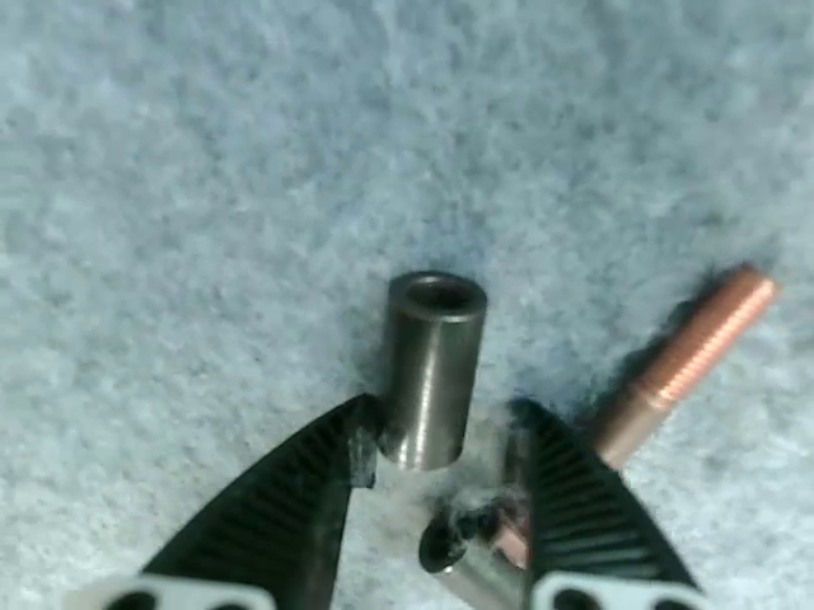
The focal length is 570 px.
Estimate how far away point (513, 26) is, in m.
0.09
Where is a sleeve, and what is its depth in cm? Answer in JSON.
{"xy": [434, 370], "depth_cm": 9.9}
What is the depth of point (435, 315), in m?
0.09
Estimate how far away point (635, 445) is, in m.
0.11
